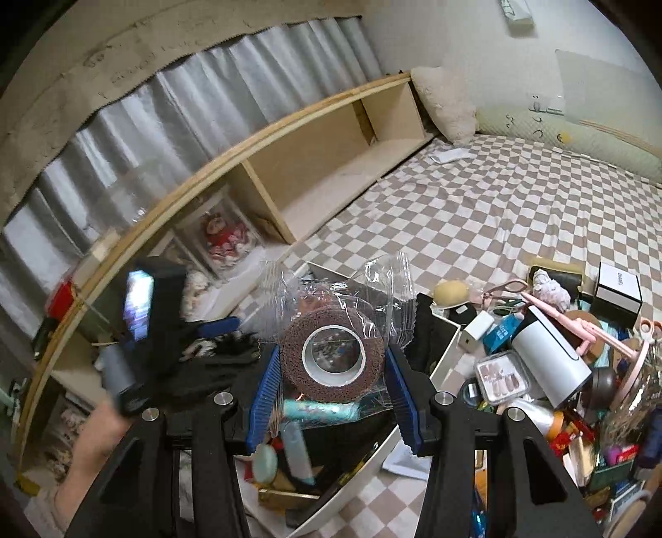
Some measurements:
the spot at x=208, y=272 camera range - 0.61 meters.
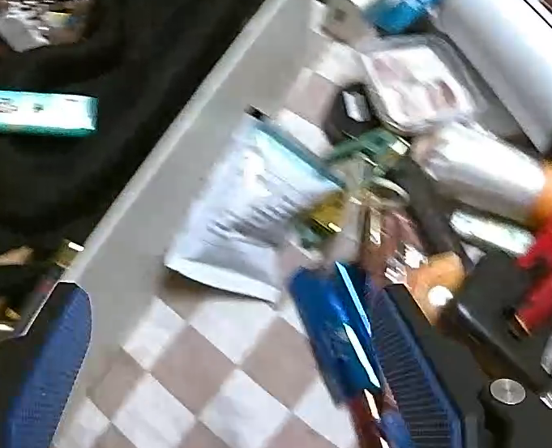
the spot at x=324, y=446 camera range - 0.25 meters.
